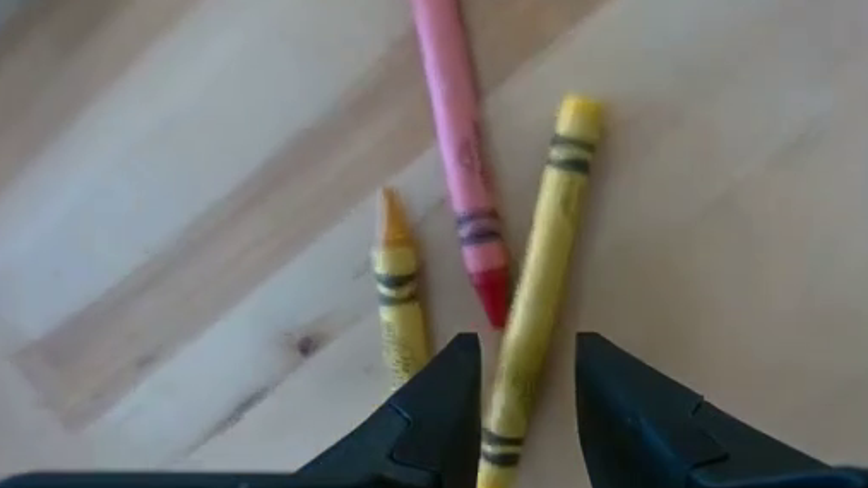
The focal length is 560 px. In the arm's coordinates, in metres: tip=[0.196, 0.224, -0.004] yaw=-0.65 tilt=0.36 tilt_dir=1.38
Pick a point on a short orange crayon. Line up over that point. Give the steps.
Short orange crayon: at (392, 286)
Going straight down, the gripper lands at: (534, 357)
Error right in the picture ~ -0.029 m
Error up in the picture ~ 0.014 m
Picture right, in the arm's axes = (cos(yaw), sin(yaw)) = (cos(-0.65), sin(-0.65)) = (0.796, -0.605)
Picture up, in the arm's axes = (-sin(yaw), cos(yaw)) = (0.605, 0.796)
Move = error right * picture right + error up * picture up = -0.029 * (0.796, -0.605) + 0.014 * (0.605, 0.796) = (-0.015, 0.029) m
Target = tip + move = (0.196, 0.224) + (-0.015, 0.029) = (0.181, 0.253) m
Length of the move = sqrt((-0.015)**2 + 0.029**2) = 0.033 m
Lined up before moving (within 0.02 m)? 0.033 >= 0.02, so no
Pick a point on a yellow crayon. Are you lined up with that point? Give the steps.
Yellow crayon: at (533, 302)
Going straight down, the gripper lands at: (534, 357)
Error right in the picture ~ -0.001 m
Error up in the picture ~ 0.011 m
Picture right, in the arm's axes = (cos(yaw), sin(yaw)) = (cos(-0.65), sin(-0.65)) = (0.796, -0.605)
Picture up, in the arm's axes = (-sin(yaw), cos(yaw)) = (0.605, 0.796)
Move = error right * picture right + error up * picture up = -0.001 * (0.796, -0.605) + 0.011 * (0.605, 0.796) = (0.006, 0.009) m
Target = tip + move = (0.196, 0.224) + (0.006, 0.009) = (0.202, 0.233) m
Length of the move = sqrt(0.006**2 + 0.009**2) = 0.011 m
Lined up (within 0.02 m)? 0.011 < 0.02, so yes
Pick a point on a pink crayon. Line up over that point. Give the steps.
Pink crayon: at (456, 141)
Going straight down, the gripper lands at: (534, 357)
Error right in the picture ~ -0.015 m
Error up in the picture ~ 0.044 m
Picture right, in the arm's axes = (cos(yaw), sin(yaw)) = (cos(-0.65), sin(-0.65)) = (0.796, -0.605)
Picture up, in the arm's axes = (-sin(yaw), cos(yaw)) = (0.605, 0.796)
Move = error right * picture right + error up * picture up = -0.015 * (0.796, -0.605) + 0.044 * (0.605, 0.796) = (0.015, 0.044) m
Target = tip + move = (0.196, 0.224) + (0.015, 0.044) = (0.211, 0.268) m
Length of the move = sqrt(0.015**2 + 0.044**2) = 0.046 m
Lined up before moving (within 0.02 m)? 0.046 >= 0.02, so no
